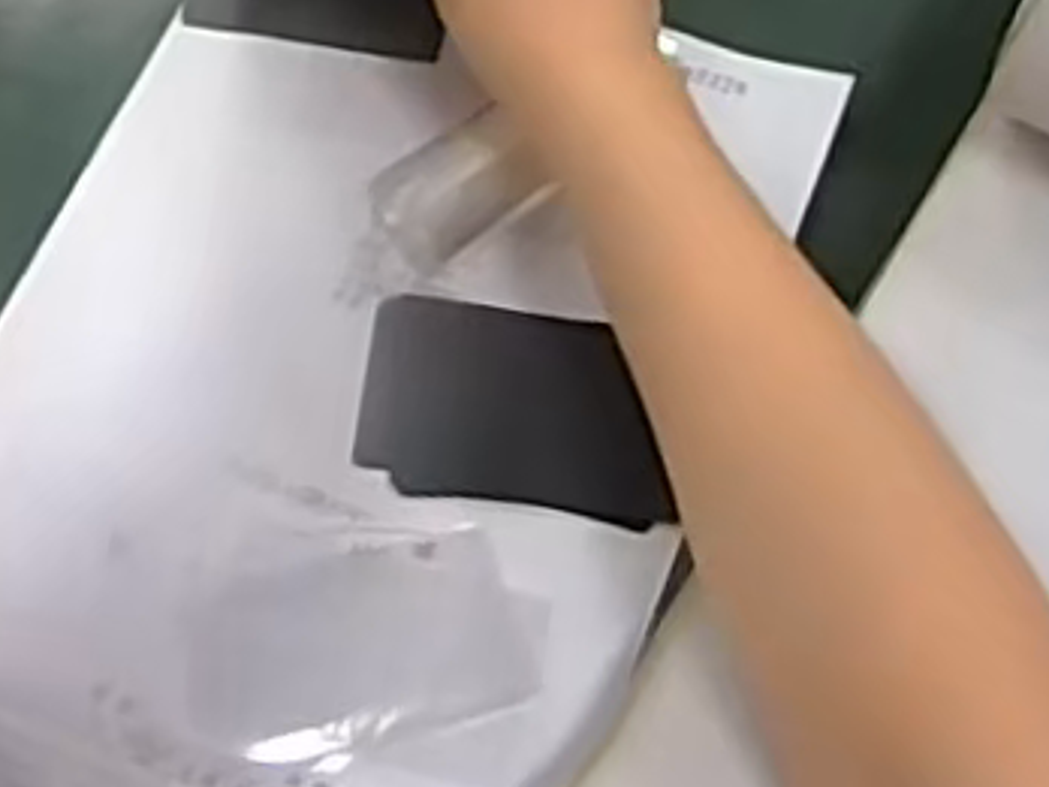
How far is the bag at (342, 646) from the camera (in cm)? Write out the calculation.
Opposite edges: (189, 646), (538, 646)
Real size: about 9.6 cm
Size in pixels = 538 - 189 = 349 px
Focal length: about 1730 px
Distance from the camera = focal length * real size / size in pixels = 1730 * 9.6 / 349 = 47.6 cm
